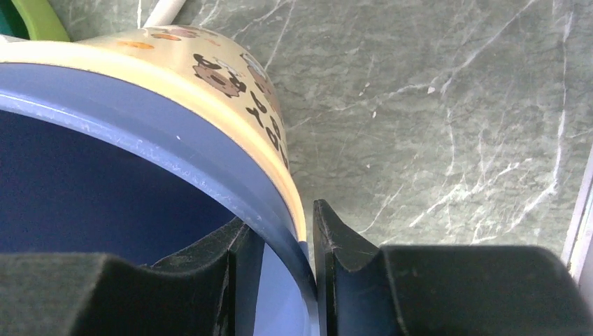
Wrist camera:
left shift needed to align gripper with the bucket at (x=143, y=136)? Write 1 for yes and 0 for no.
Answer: 1
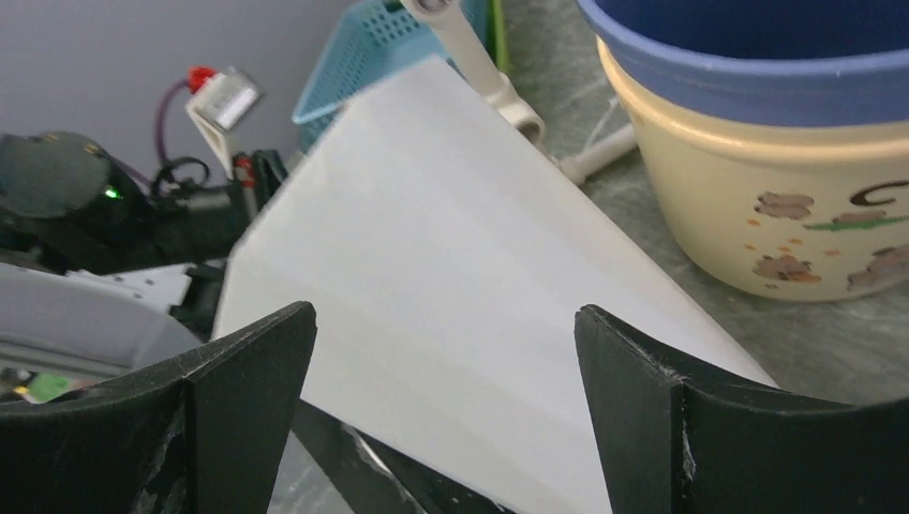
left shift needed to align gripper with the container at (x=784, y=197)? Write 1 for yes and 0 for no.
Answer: 0
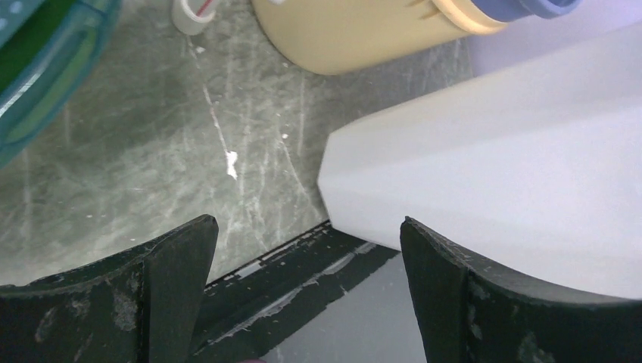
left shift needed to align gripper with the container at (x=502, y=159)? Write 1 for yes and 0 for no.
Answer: 0
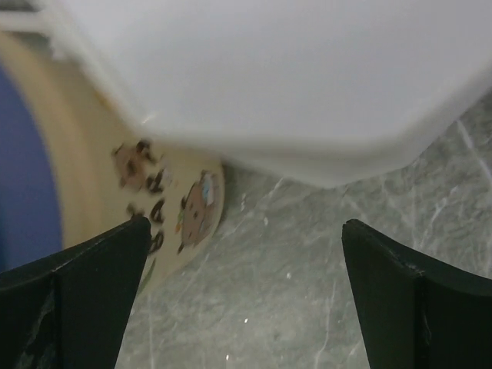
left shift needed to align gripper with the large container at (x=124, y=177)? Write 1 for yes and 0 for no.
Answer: 1
